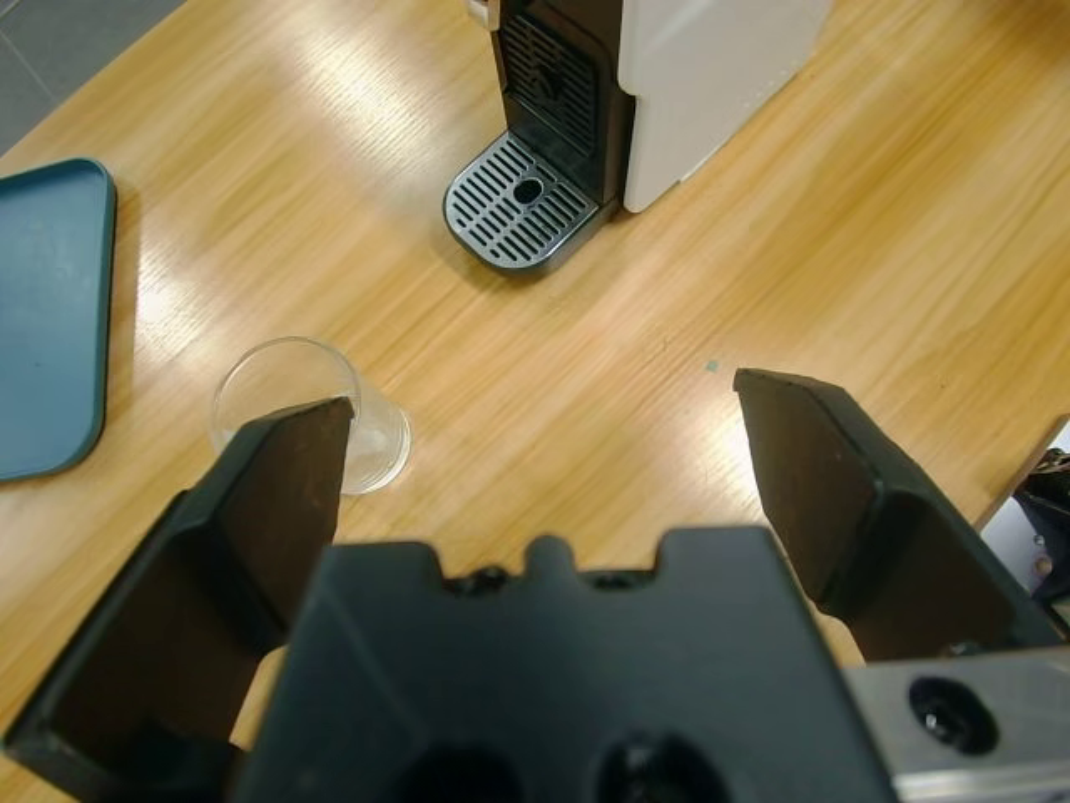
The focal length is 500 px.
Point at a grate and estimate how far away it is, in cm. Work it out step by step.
Position in the image: (514, 208)
Edges: (473, 250), (552, 168)
Apparent size = √((552 − 473)² + (250 − 168)²) = 114 px
Physical size ≈ 7.4 cm
Depth = focal length × physical size / apparent size = 500 × 7.4 / 114 = 32.5 cm
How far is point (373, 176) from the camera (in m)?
0.353
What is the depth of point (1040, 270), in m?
0.306
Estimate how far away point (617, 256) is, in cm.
32.8
